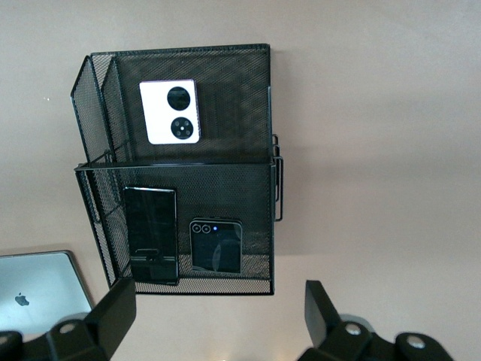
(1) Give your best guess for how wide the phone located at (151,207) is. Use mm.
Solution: 72
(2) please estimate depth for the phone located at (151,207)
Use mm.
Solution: 404
